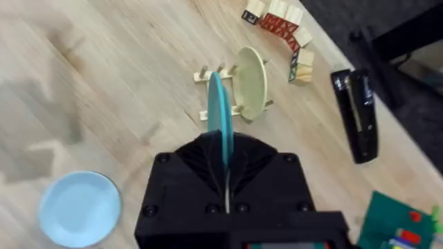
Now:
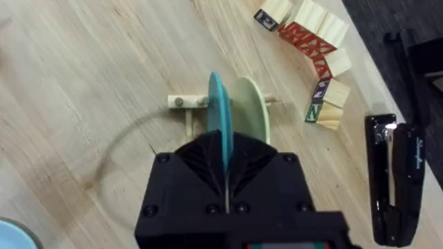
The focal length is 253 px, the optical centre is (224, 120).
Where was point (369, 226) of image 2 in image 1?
[350, 152]
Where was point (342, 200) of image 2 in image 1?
[325, 135]
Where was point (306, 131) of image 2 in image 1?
[290, 88]
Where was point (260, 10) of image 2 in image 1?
[245, 11]
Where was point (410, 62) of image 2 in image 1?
[375, 53]
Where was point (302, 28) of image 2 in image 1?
[274, 16]
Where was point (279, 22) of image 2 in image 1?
[258, 16]
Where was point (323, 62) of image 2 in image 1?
[293, 39]
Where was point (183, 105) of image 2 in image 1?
[204, 78]
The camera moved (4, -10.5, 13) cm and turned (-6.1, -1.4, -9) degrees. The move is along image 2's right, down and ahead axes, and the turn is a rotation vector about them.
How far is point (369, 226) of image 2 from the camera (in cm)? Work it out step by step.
Match in image 1: (350, 152)
Lens distortion: small
Corrected for the turn = (350, 152) rotated by (6.1, 1.4, 9) degrees = (352, 145)
Disparity in y = 145 − 226 = -81 px
Pixels from centre = 145 − 120 = 25 px
Depth = (focal length × move down − pixels from centre × move ahead) / disparity = (253 × (-10.5) − 25 × 13) / (-81) = (-2656.5 − 325) / (-81) = -2981.5 / (-81) = 36.8 cm
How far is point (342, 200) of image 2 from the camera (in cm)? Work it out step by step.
Match in image 1: (325, 135)
Lens distortion: small
Corrected for the turn = (325, 135) rotated by (6.1, 1.4, 9) degrees = (330, 124)
Disparity in y = 124 − 200 = -76 px
Pixels from centre = 124 − 120 = 4 px
Depth = (focal length × move down − pixels from centre × move ahead) / disparity = (253 × (-10.5) − 4 × 13) / (-76) = (-2656.5 − 52) / (-76) = -2708.5 / (-76) = 35.6 cm
